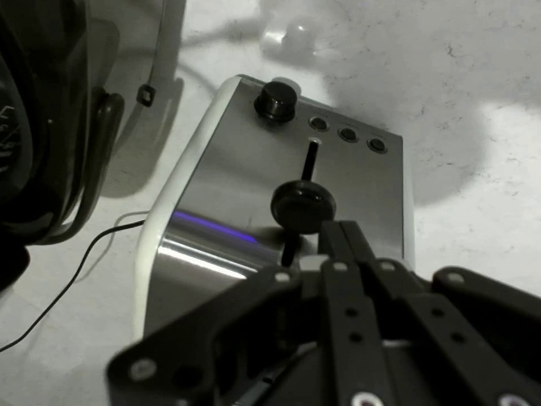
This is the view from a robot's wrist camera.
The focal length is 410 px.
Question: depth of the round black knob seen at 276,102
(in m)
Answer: It's 0.275 metres away.

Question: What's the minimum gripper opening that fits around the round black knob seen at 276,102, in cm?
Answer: Best guess: 2.5 centimetres.

